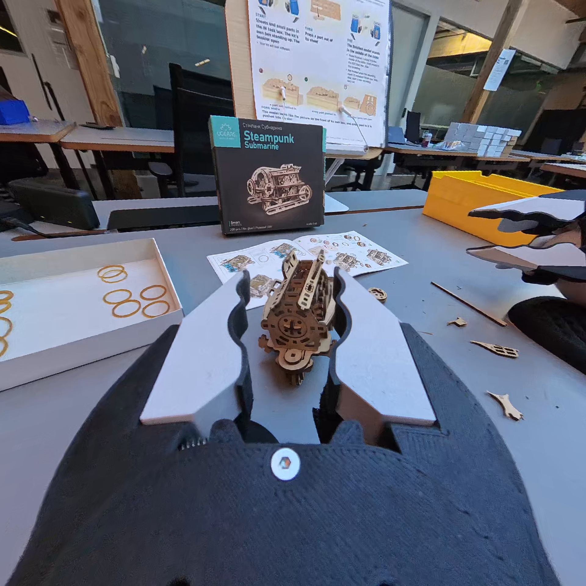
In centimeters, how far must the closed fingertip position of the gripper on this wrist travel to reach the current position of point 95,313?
23.9

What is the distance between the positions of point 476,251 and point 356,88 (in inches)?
16.77

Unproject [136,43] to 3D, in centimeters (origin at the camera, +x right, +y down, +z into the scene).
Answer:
(-181.1, -289.3, 284.7)

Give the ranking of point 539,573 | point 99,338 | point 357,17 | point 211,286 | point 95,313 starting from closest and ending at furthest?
point 539,573
point 99,338
point 95,313
point 211,286
point 357,17

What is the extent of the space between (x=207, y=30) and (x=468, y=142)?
11.060 ft

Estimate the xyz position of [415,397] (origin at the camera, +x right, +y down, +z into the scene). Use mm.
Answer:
(33, 28, 67)

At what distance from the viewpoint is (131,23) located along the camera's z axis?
2.751 metres

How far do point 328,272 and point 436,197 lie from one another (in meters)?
0.439

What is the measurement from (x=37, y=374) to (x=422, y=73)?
6467 millimetres

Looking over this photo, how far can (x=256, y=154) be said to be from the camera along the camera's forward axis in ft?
1.308

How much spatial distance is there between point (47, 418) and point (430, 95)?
6585 mm

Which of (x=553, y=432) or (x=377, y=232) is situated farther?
(x=377, y=232)

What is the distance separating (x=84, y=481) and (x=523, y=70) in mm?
8175

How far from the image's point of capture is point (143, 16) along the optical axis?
2.760m

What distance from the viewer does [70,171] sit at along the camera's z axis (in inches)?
59.59

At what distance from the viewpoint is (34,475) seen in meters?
0.151

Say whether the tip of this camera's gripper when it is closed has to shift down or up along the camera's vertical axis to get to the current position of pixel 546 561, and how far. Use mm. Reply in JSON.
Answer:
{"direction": "down", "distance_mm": 60}

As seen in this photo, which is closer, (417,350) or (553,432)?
(417,350)

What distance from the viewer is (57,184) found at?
259.7cm

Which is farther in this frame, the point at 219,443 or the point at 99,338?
the point at 99,338

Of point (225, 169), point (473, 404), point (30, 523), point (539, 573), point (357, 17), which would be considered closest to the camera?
point (539, 573)

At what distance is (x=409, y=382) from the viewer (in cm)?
7.1

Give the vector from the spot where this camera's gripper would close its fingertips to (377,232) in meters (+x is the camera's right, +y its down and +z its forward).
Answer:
(0.179, -0.114, 0.370)

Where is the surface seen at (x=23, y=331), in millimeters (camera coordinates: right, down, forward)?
(-256, 37, 233)

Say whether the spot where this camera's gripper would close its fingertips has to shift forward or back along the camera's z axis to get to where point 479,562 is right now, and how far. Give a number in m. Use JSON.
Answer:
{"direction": "back", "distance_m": 0.114}

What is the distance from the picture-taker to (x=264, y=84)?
0.426 metres

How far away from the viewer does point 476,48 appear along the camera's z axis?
14.685 ft
